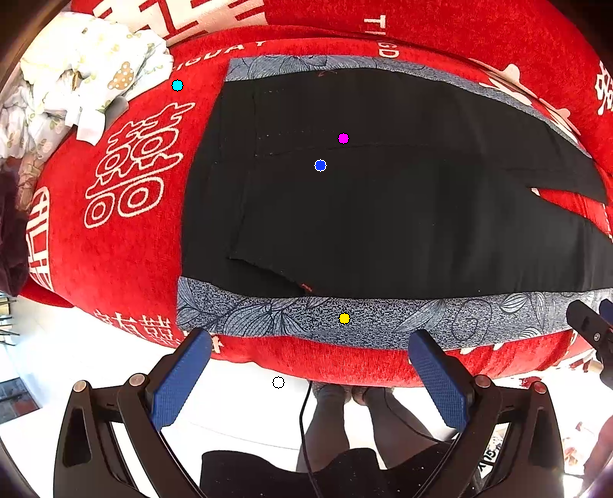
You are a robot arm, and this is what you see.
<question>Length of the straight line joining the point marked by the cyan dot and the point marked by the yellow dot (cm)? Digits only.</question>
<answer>38.9</answer>
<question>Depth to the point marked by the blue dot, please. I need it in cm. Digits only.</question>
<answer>20.5</answer>
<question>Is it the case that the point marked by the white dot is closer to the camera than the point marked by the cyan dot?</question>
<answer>no</answer>
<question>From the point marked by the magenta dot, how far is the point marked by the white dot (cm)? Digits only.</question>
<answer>70.6</answer>
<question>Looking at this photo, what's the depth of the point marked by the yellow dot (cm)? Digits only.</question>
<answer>18.4</answer>
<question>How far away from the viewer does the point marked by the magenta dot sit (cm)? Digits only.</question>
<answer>20.6</answer>
